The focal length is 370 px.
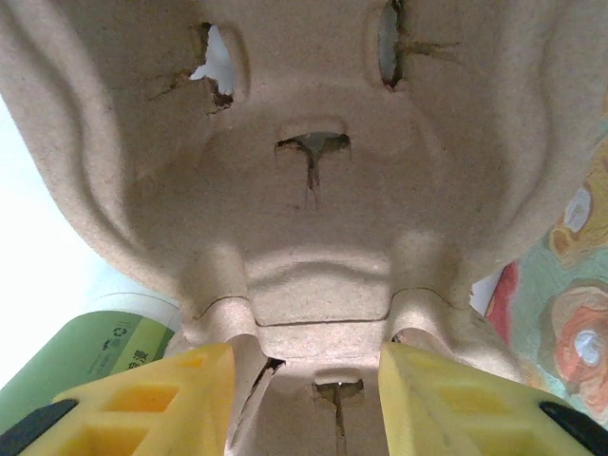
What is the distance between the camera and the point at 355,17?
0.084m

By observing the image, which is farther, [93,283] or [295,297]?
[93,283]

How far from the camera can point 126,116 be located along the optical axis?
0.226 ft

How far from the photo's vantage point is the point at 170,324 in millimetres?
165

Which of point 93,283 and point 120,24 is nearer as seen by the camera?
point 120,24

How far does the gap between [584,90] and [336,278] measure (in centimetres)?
5.7

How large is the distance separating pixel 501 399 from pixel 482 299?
9.1 cm

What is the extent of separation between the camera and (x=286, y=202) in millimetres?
89

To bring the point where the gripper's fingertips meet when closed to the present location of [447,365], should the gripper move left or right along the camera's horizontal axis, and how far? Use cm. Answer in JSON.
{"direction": "right", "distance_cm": 2.9}

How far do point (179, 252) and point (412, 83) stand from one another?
68 millimetres

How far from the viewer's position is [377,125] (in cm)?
9.5

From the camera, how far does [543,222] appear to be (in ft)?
0.242

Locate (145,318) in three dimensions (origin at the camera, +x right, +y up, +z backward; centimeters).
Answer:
(-6.4, -3.7, -15.3)

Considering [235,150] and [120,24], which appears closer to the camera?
[120,24]

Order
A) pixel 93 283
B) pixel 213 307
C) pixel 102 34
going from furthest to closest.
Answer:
pixel 93 283
pixel 213 307
pixel 102 34

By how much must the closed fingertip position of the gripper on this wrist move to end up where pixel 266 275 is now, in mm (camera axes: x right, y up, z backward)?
(-9, 23, 11)

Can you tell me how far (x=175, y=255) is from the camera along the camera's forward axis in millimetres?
82

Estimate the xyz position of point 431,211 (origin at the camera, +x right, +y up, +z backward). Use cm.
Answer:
(2.9, 0.4, -8.5)

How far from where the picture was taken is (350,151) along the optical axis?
9.7 centimetres

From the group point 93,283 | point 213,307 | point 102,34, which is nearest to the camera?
point 102,34

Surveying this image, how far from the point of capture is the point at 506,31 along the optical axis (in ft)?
0.208

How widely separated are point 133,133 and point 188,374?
48 mm

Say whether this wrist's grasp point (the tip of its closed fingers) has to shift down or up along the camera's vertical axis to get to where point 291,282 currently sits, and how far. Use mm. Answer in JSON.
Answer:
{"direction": "up", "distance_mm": 22}

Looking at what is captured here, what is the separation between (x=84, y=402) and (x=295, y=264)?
0.153 feet

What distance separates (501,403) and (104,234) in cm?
8.2

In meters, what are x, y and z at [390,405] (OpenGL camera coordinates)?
(0.020, -0.040, -0.083)

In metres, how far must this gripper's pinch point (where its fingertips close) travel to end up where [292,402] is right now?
0.075
